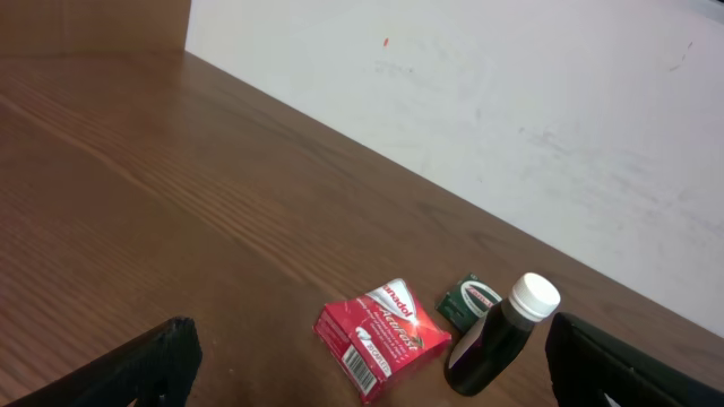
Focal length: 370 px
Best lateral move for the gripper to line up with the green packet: right.
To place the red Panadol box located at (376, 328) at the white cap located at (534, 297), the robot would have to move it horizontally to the right in the image.
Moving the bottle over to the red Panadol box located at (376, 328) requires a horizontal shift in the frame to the left.
